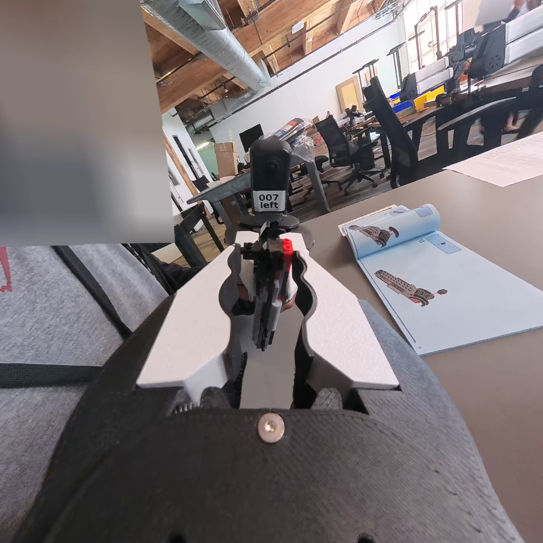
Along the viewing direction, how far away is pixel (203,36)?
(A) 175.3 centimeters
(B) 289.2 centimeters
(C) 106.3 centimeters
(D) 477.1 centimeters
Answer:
B
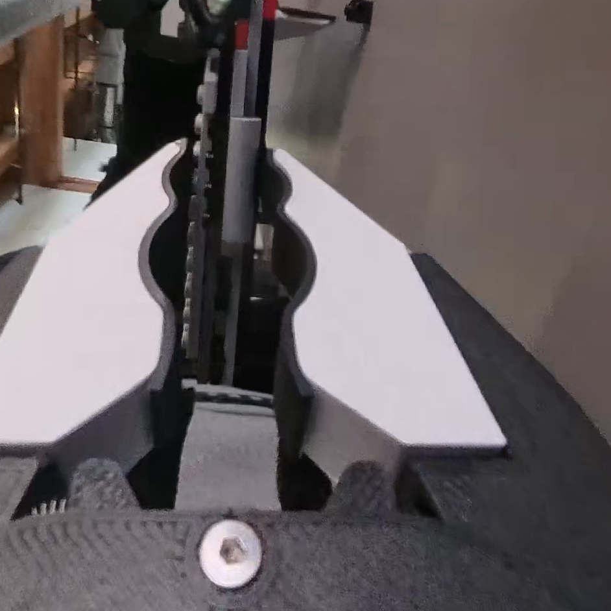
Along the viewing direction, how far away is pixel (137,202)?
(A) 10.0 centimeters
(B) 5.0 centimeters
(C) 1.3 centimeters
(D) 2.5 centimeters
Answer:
A
